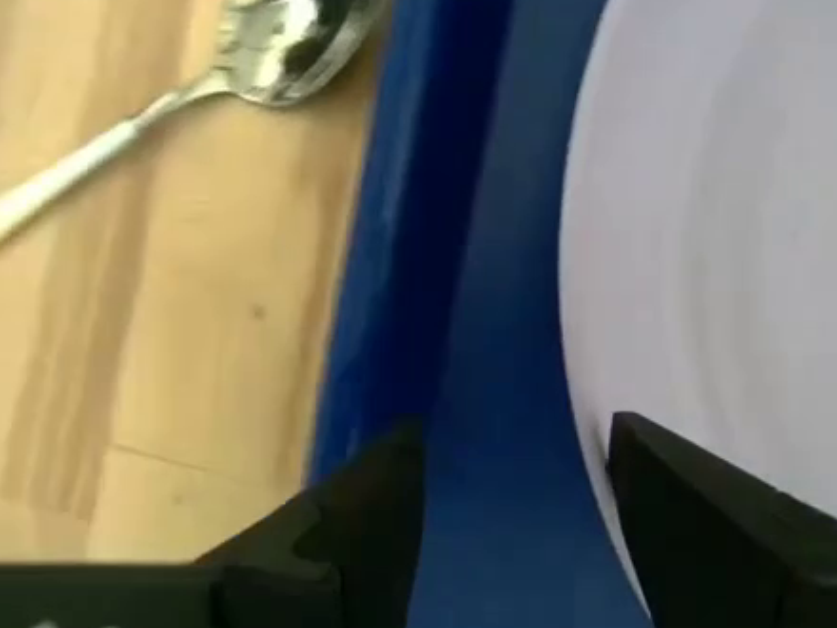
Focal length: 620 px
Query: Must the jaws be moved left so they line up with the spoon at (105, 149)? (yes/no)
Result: yes
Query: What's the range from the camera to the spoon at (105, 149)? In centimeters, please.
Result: approx. 15.3 centimeters
